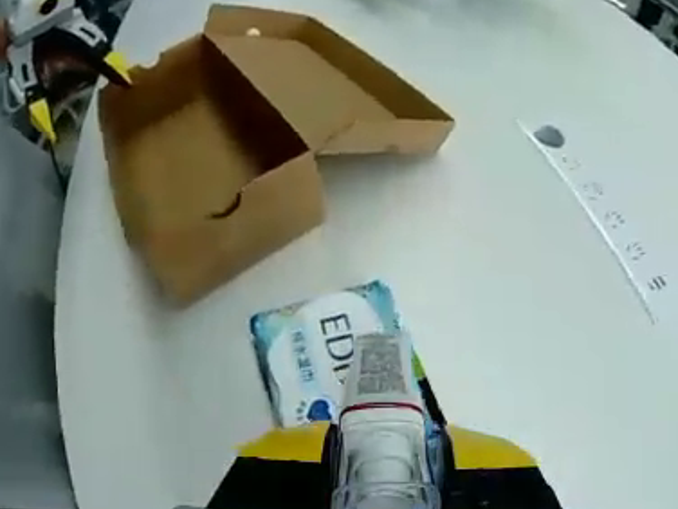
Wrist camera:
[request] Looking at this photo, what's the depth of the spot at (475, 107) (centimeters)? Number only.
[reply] 41.9
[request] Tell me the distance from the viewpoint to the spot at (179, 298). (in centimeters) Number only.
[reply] 30.4
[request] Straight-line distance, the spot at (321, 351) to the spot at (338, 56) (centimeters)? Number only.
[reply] 37.6
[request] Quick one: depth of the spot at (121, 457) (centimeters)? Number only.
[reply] 25.3
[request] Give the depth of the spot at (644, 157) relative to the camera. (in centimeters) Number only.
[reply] 36.9
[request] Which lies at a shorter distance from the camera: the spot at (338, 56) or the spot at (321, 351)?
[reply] spot at (321, 351)
